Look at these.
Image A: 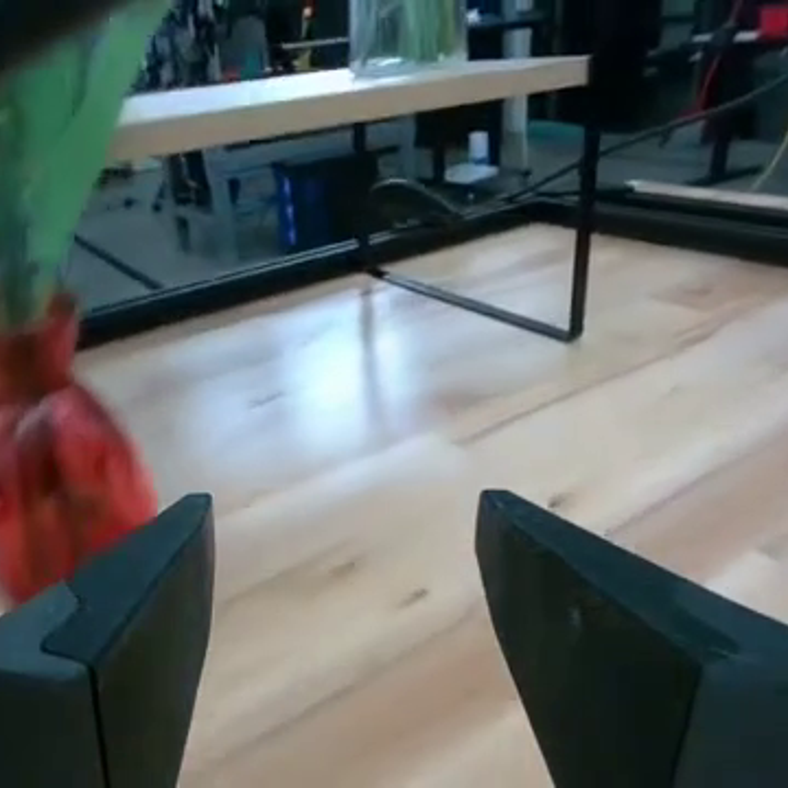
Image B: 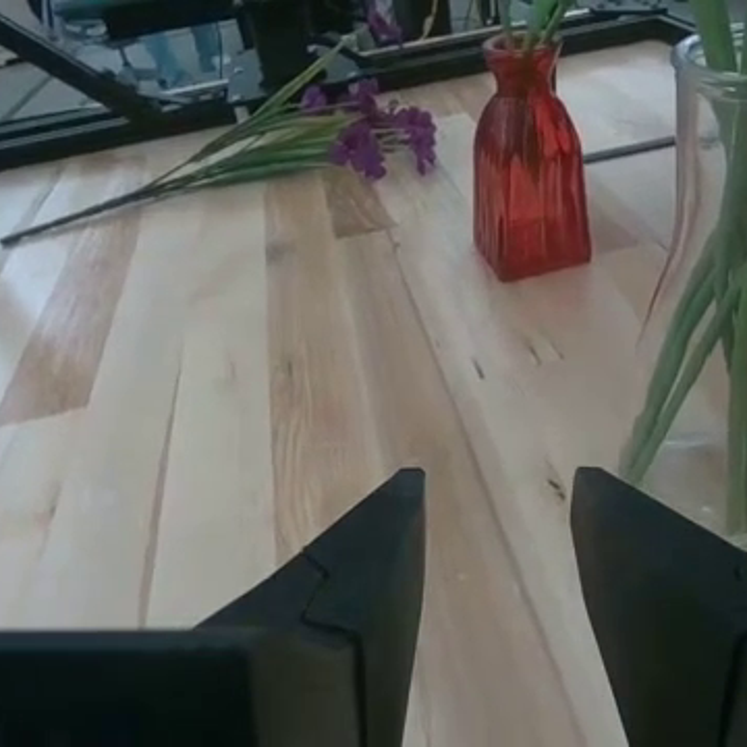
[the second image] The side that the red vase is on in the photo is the right.
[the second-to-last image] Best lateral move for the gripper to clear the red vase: right.
